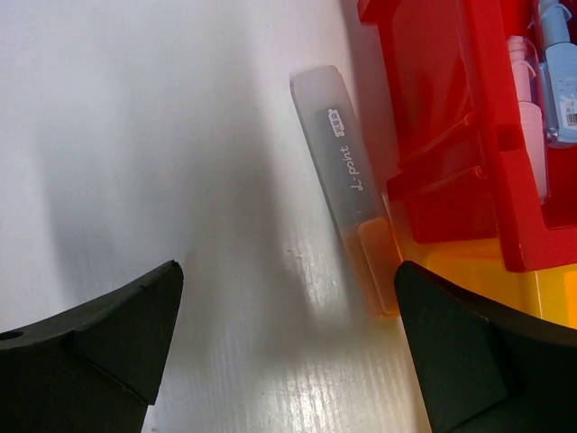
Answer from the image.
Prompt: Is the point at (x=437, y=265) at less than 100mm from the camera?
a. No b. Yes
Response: a

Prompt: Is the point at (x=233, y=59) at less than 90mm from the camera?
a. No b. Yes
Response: a

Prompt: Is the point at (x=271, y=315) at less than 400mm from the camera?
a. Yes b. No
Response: a

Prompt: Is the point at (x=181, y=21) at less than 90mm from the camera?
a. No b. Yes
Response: a

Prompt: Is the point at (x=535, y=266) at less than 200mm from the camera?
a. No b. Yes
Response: b

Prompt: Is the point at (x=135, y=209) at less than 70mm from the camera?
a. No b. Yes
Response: a

